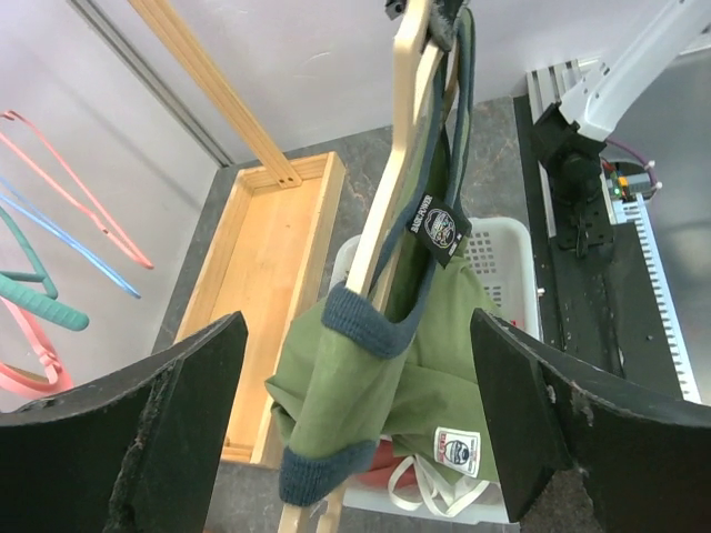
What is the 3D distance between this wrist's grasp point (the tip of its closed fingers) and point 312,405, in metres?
0.04

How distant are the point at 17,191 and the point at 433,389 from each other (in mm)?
687

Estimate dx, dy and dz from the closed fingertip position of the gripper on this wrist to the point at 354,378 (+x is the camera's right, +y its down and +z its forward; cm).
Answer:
(-0.1, 2.3, 1.4)

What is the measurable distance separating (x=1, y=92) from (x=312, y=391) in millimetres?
795

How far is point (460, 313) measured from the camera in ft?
1.45

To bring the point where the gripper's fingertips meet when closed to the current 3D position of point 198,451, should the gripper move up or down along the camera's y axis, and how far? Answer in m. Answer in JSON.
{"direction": "down", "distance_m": 0.027}

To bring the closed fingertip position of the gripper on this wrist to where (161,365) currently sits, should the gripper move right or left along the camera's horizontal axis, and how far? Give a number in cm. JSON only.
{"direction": "left", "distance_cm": 4.3}

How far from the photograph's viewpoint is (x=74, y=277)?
0.73 m

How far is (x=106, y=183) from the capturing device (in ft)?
2.64

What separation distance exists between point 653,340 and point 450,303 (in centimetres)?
27.0

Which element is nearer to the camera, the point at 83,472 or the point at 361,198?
the point at 83,472

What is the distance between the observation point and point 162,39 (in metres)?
0.65

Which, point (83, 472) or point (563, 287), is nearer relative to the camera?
point (83, 472)

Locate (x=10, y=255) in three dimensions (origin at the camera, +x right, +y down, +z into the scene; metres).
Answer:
(-0.527, -0.018, 0.645)

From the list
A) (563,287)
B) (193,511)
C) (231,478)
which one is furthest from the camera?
(231,478)

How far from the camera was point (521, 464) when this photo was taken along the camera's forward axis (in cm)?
10.2

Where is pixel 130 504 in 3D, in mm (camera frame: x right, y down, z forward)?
(-41, 42, 77)

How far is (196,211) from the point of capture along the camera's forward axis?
1010 millimetres

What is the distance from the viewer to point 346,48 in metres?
0.82

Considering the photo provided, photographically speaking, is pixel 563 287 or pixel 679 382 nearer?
pixel 679 382

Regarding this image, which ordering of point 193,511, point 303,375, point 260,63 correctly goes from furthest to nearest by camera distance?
point 260,63 → point 303,375 → point 193,511

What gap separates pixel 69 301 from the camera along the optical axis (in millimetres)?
718

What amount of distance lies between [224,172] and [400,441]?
0.83 metres

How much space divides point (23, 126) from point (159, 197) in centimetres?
26.8

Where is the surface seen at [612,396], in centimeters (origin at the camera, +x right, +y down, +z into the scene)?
(4.5, 2.3, 7.7)

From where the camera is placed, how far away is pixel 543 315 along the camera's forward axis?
0.59m

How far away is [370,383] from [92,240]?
769 millimetres
